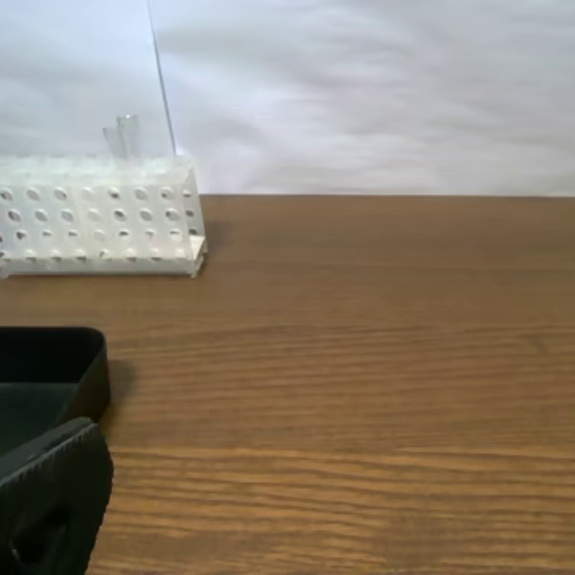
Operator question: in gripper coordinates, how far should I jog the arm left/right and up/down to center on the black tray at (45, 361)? Left 21.1 centimeters, down 12.8 centimeters
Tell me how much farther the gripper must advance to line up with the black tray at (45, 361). 20.3 centimeters
